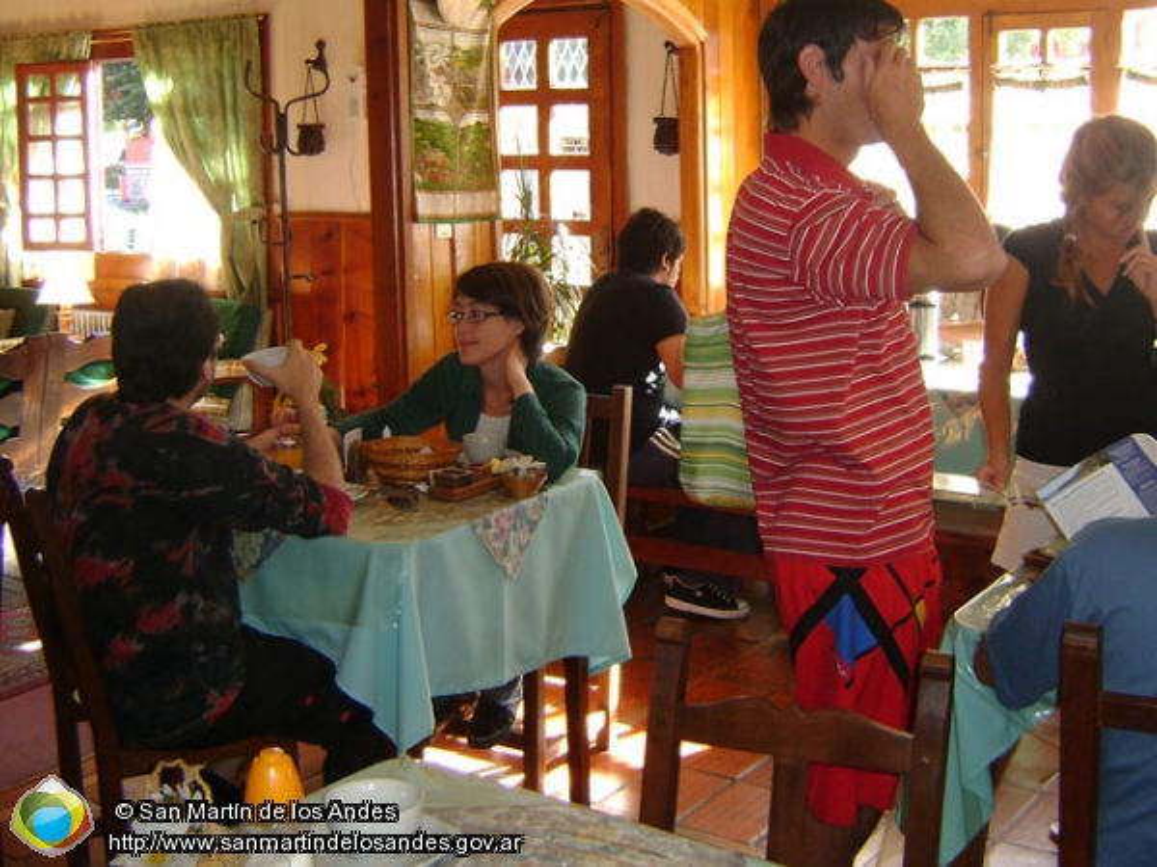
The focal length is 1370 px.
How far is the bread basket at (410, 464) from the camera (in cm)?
295.5
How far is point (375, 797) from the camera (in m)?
1.380
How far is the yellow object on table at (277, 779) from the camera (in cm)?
139.0
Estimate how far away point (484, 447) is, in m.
3.070
